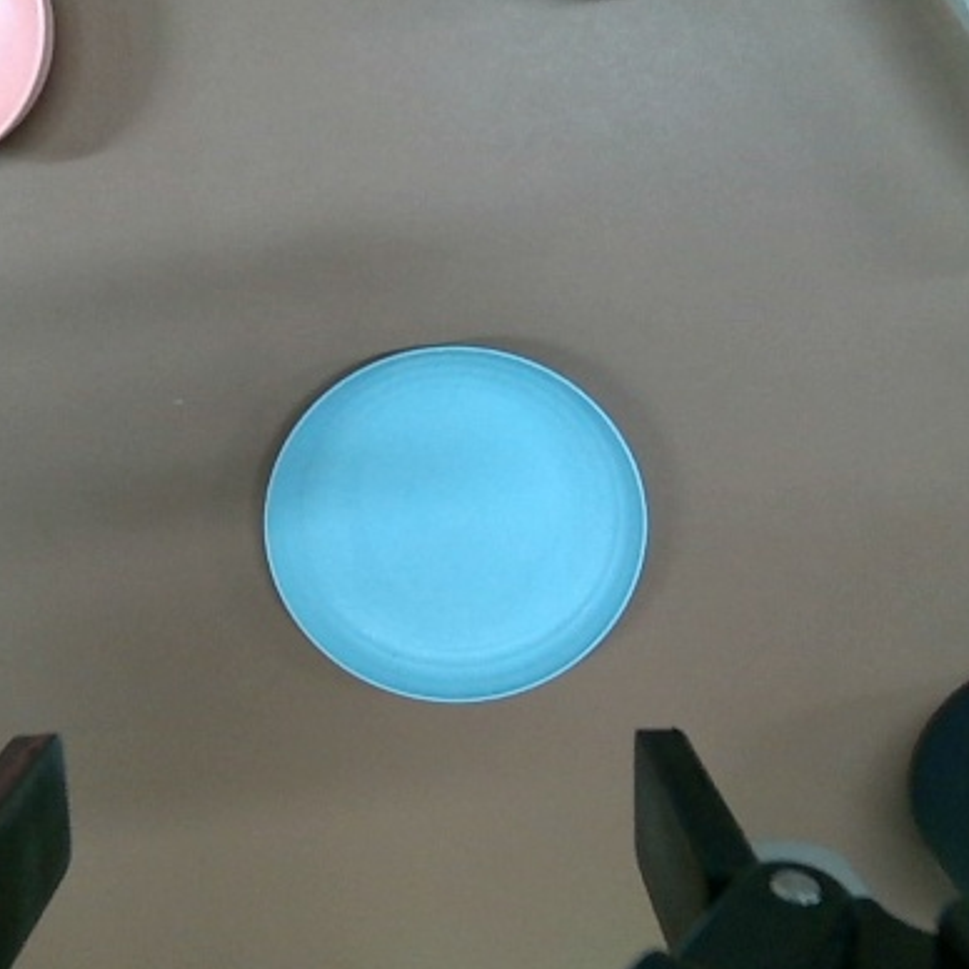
Operator: Do you know how wide the blue plate is? Tell me briefly.
Robot: I'd put it at 20.8 centimetres.
